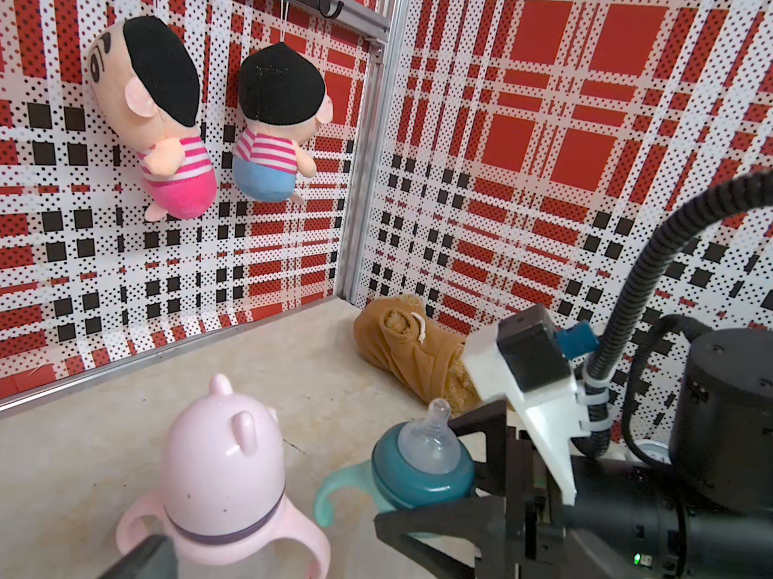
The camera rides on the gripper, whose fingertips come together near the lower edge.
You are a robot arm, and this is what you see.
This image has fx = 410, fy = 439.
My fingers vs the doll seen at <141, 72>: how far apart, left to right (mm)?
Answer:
197 millimetres left.
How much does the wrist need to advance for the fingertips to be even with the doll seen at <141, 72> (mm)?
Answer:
350 millimetres.
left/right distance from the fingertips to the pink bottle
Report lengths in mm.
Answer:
73 millimetres left.
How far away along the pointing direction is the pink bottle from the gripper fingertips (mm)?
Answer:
83 millimetres.
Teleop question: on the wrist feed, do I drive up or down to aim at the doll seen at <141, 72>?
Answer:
Up.
